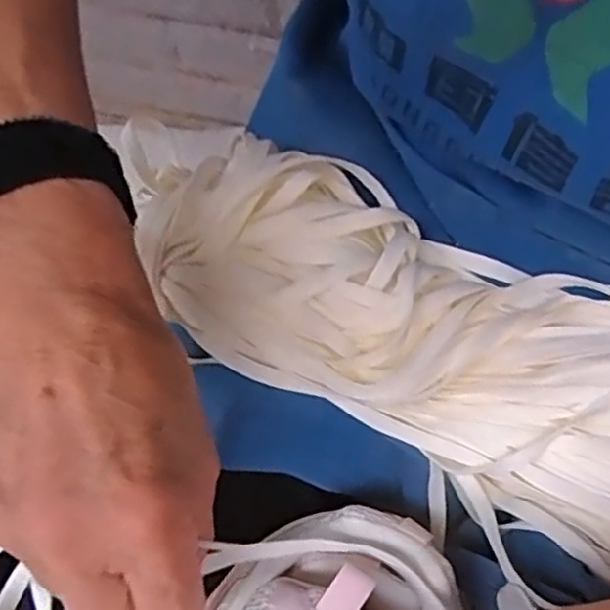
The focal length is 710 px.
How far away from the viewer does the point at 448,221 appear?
1.109ft

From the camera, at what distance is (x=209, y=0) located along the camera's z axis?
78.4cm

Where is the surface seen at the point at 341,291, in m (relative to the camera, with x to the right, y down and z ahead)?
(0.017, -0.004, 0.314)

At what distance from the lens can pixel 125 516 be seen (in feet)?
0.65

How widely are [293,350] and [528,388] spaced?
0.10m

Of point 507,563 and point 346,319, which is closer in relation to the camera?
point 507,563

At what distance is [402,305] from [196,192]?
109 millimetres

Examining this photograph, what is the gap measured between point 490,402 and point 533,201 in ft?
0.28

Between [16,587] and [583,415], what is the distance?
0.862 feet

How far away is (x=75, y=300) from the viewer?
230 millimetres

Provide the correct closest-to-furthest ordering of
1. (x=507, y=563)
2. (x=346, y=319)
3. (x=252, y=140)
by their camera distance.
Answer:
(x=507, y=563)
(x=346, y=319)
(x=252, y=140)

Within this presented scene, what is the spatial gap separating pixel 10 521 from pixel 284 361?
0.14 m

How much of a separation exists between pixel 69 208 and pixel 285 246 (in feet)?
0.36

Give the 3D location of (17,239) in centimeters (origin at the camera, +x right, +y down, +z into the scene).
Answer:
(-8.3, -1.6, 23.4)

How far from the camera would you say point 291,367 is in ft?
1.03

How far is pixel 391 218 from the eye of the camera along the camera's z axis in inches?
13.28

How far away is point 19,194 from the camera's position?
0.24 m

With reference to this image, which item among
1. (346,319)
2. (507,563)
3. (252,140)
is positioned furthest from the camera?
(252,140)

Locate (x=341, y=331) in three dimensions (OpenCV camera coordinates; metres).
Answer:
(0.017, 0.013, 0.307)

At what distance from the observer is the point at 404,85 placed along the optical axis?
30.8 centimetres

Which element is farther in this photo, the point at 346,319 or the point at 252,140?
the point at 252,140

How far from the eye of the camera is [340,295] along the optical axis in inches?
12.34
